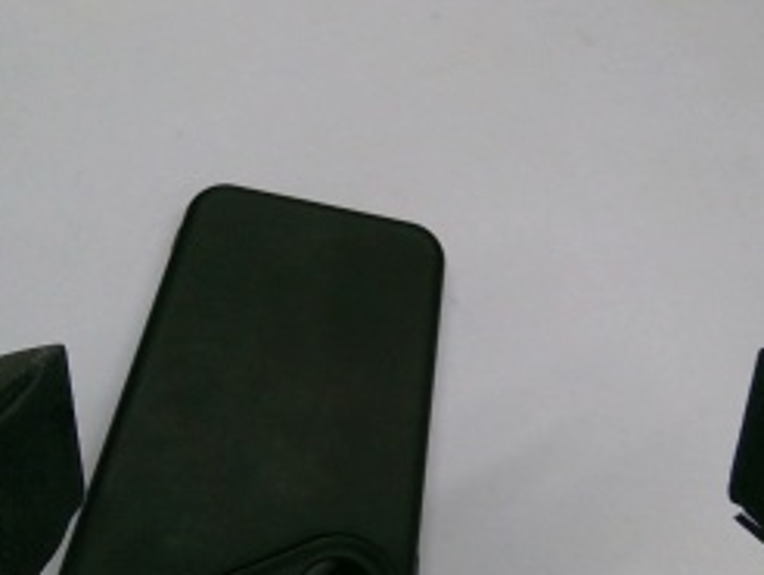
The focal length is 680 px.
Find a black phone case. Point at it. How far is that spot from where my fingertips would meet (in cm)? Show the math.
Where the fingertips would meet: at (423, 382), depth ≈ 11.2 cm
Black phone case: at (259, 473), depth ≈ 16.1 cm
Ahead = object depth − fingertip depth = 16.1 − 11.2 = 4.9 cm
Right of the fingertips ≈ -3.5 cm
Down from the fingertips ≈ 2.3 cm
Straight-line distance = √(ahead² + right² + down²) = √(4.9² + (-3.5)² + 2.3²) = 6.4 cm
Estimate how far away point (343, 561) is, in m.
0.153
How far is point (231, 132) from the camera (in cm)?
22.6
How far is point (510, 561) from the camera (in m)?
0.171
